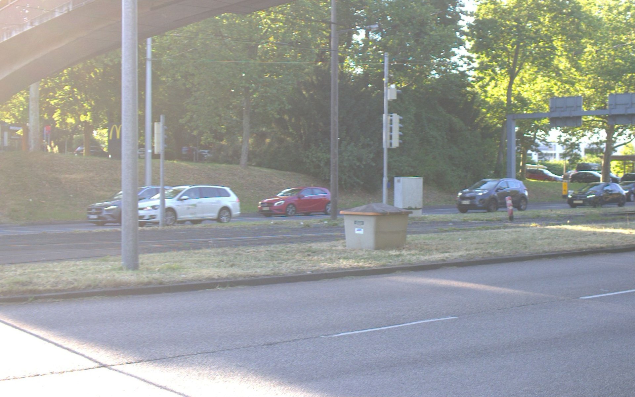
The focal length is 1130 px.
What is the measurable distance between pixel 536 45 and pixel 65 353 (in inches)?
2775

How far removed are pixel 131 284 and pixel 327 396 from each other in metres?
6.93

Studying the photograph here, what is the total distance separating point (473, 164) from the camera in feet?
253

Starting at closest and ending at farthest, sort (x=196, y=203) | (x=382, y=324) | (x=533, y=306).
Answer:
(x=382, y=324), (x=533, y=306), (x=196, y=203)

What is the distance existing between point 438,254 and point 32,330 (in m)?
10.8

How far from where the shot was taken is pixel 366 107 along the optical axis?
69744 mm

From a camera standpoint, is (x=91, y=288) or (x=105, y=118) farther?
(x=105, y=118)

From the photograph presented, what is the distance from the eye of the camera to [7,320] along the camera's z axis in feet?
39.5

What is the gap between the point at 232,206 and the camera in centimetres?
4153

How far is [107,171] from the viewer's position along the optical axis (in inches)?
2299

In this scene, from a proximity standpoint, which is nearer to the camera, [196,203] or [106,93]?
[196,203]

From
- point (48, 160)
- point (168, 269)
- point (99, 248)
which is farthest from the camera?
point (48, 160)

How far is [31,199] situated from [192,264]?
38350 millimetres

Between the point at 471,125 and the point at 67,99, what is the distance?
90.3 ft

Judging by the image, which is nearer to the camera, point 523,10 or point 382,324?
point 382,324

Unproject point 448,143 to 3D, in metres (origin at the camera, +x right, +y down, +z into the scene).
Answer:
(8.94, -3.44, 76.30)

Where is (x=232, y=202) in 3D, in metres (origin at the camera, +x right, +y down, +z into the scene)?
(-3.02, 0.29, 41.54)

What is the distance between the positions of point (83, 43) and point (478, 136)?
44.9 m

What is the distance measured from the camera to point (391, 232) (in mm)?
22834

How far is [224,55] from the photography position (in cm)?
6071

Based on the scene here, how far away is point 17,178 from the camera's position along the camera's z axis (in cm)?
5583

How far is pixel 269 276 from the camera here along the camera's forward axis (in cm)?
1630

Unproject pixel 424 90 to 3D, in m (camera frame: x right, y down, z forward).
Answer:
(6.89, -6.57, 71.77)
